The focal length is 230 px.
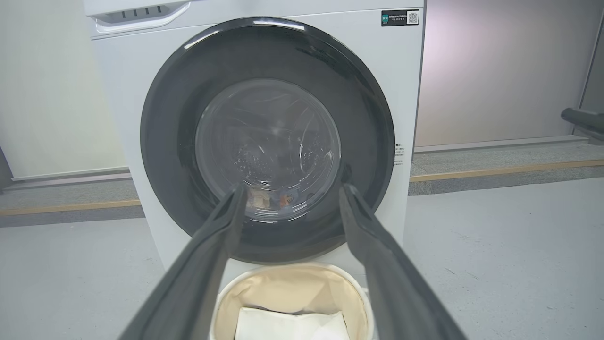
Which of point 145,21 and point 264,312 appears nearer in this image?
point 145,21

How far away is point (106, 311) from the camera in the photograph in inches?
26.95

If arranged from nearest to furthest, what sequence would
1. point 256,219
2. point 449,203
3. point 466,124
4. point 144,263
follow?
point 256,219 → point 144,263 → point 449,203 → point 466,124

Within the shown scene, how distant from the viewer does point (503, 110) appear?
1319 millimetres

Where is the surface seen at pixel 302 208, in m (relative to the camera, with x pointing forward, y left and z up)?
(0.516, -0.006, -0.101)

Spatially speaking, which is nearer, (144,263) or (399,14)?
(399,14)

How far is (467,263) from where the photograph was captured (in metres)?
0.75

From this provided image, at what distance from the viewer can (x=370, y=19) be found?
1.265ft

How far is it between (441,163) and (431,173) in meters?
0.14

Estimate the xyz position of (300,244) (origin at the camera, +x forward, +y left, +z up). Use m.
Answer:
(0.490, -0.002, -0.172)

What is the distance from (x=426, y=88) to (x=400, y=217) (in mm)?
1057

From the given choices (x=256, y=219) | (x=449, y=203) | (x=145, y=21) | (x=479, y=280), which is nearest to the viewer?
(x=145, y=21)

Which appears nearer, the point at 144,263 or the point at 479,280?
the point at 479,280

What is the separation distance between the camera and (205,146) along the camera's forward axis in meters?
0.47

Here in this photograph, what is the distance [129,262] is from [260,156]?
0.83m

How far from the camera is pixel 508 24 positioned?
45.03 inches

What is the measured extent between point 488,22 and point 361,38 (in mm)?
1276

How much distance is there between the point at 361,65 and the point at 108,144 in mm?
1472

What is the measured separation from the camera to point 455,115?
1344 millimetres

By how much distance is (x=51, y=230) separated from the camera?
3.937ft

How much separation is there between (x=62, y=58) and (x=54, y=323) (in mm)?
1203

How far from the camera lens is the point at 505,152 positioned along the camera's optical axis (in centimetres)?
130.8

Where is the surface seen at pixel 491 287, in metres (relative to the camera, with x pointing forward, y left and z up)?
(0.659, -0.576, -0.370)
